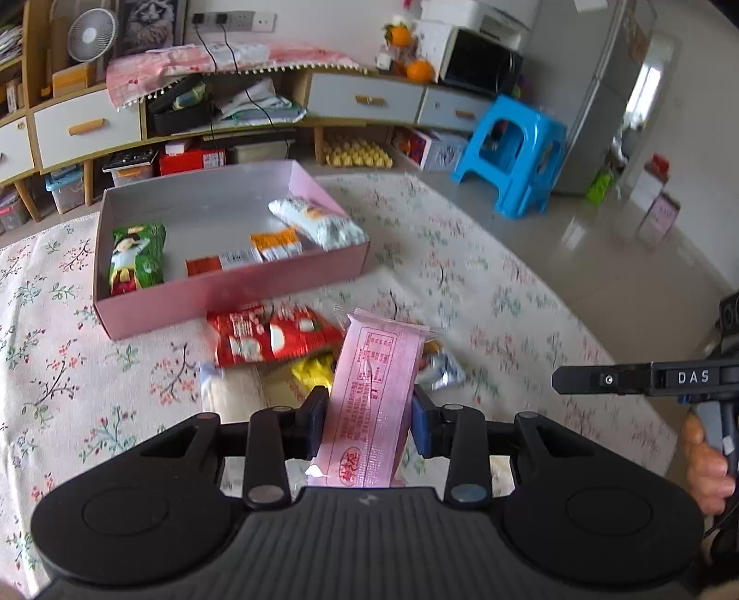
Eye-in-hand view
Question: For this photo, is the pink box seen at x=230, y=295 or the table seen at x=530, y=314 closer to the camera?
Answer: the pink box

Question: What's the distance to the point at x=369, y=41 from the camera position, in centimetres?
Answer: around 108.6 centimeters

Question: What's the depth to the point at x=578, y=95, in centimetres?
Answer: around 121.3 centimeters

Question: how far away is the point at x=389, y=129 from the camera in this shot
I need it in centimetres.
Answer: around 147.6 centimeters

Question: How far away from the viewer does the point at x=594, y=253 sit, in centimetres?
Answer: around 131.5 centimeters

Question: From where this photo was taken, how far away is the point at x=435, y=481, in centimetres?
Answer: around 21.6 centimeters

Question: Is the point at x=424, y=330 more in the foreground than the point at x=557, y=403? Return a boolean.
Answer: true

